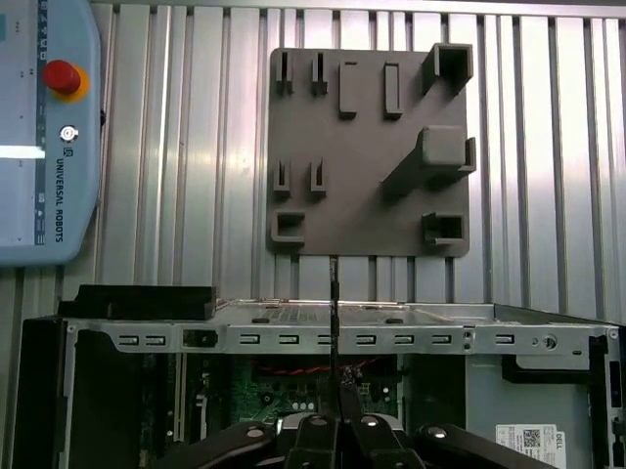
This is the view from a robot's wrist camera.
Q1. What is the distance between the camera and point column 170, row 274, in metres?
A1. About 0.389 m from the camera.

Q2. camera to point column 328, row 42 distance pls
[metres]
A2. Its depth is about 0.414 m.

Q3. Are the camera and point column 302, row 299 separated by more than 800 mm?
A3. no

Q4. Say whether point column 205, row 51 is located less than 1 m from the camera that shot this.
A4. yes

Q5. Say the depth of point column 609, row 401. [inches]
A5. Around 8.9 in.

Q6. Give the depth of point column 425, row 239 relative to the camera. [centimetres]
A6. Close to 38.3 cm.

